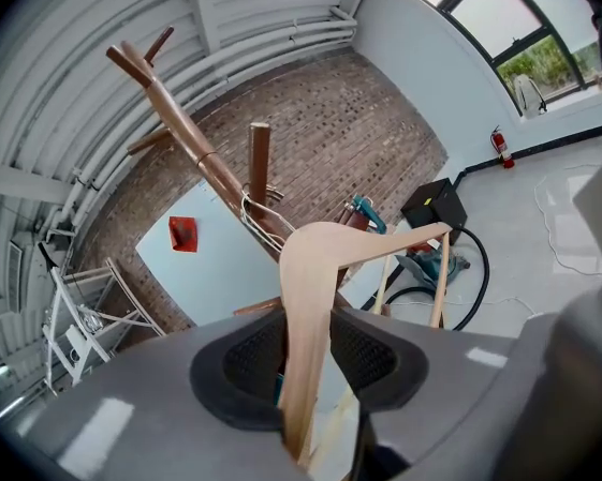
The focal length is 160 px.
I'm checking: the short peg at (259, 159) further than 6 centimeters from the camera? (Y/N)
Y.

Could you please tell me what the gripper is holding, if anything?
The gripper is holding a light wooden clothes hanger.

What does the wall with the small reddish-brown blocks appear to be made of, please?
Brick

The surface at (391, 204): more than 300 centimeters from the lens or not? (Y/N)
N.

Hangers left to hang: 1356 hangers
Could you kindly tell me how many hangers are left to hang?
There are 1356 hangers left to hang.

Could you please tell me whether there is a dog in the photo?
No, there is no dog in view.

